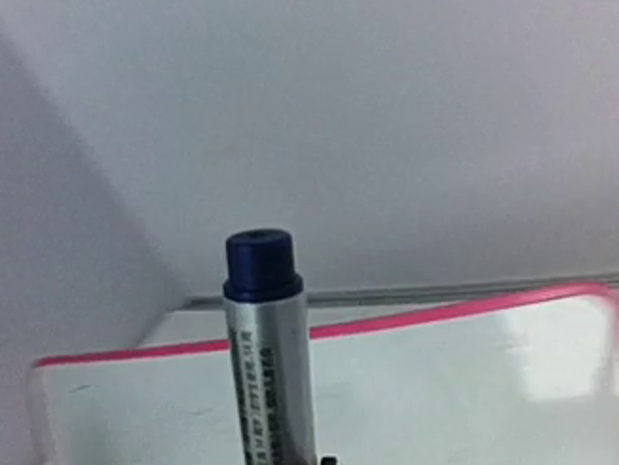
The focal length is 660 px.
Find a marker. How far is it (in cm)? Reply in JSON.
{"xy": [264, 287], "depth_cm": 8.5}
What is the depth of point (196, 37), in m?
0.729
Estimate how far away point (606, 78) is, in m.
0.499
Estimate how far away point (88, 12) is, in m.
0.805
